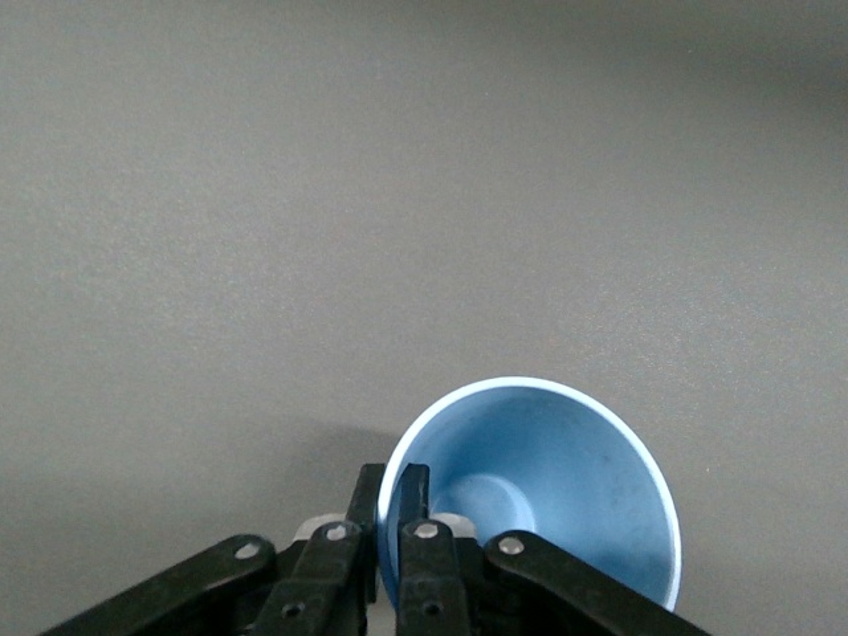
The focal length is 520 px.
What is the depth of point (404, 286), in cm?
25.0
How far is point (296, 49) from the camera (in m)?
0.268
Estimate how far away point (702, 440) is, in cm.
24.7
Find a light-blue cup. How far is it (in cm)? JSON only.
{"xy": [522, 453], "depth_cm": 18.9}
